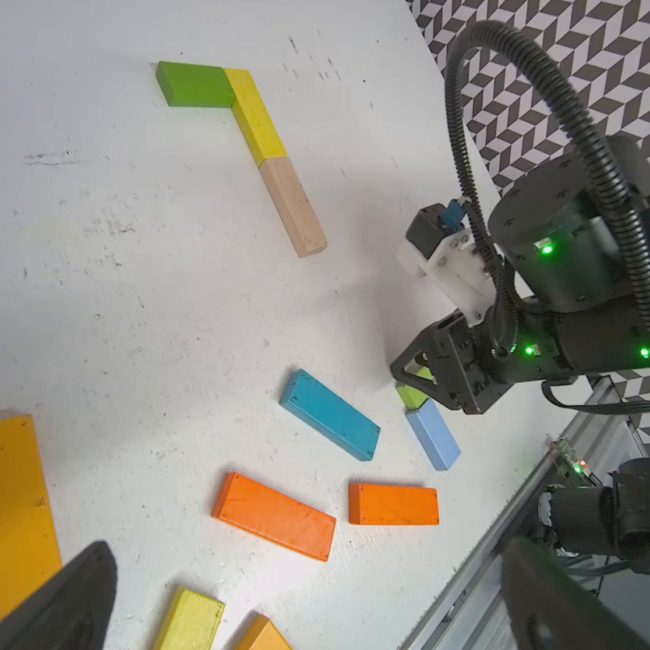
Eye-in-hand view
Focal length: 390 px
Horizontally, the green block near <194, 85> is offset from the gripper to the left.
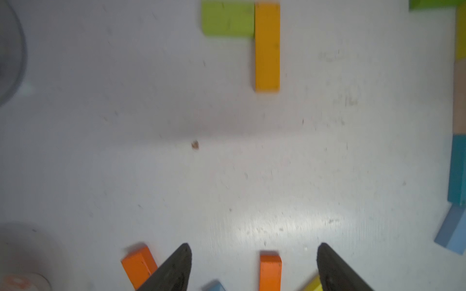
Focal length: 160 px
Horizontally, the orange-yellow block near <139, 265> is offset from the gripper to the left.
